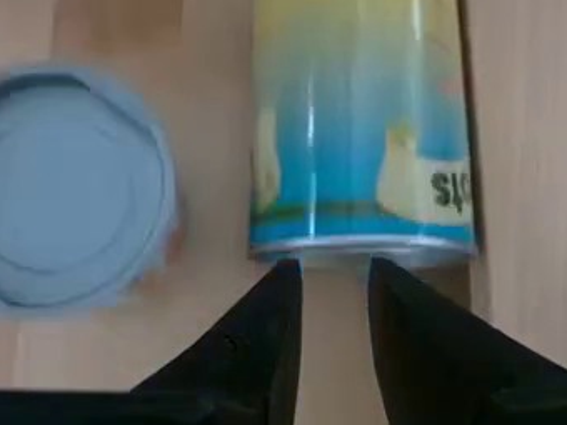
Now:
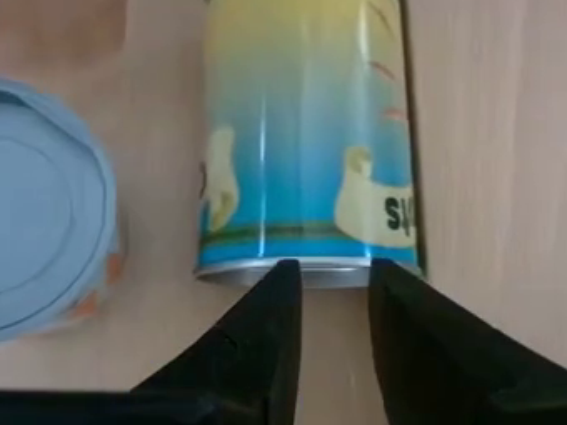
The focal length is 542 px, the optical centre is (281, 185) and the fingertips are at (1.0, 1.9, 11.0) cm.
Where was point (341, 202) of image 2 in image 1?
[383, 180]
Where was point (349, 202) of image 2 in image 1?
[393, 179]
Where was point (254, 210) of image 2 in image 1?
[301, 189]
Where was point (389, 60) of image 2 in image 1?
[440, 29]
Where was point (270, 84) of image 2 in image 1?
[319, 59]
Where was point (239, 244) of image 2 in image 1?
[288, 223]
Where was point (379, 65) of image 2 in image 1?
[429, 35]
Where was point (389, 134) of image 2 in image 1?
[442, 106]
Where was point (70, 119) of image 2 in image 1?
[130, 100]
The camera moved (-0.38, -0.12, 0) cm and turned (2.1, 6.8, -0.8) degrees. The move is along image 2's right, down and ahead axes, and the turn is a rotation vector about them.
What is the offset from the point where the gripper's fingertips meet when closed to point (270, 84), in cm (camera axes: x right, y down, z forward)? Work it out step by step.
Same point in image 1: (319, 59)
Lens distortion: small
Corrected for the turn = (319, 59) rotated by (-2.1, -6.8, 0.8) degrees = (256, 80)
Disparity in x = 256 - 270 = -14 px
Pixels from centre = 256 - 281 = -25 px
Depth = (focal length × move right - pixels from centre × move ahead) / disparity = (542 × (-0.38) - (-25) × 0) / (-14) = (-205.96 - 0) / (-14) = -205.96 / (-14) = 14.7 cm
Right of the camera = (x - centre x) × depth / focal length = (270 - 281) × 14.7 / 542 = -0.3 cm
Down from the camera = (y - centre y) × depth / focal length = (84 - 185) × 14.7 / 542 = -2.7 cm
From the fingertips = (right, down, depth) - fingertips = (-0.3, -2.7, 14.7) - (1.0, 1.9, 11.0) = (-1.3, -4.6, 3.7) cm
Is that point where the fingertips would close? no
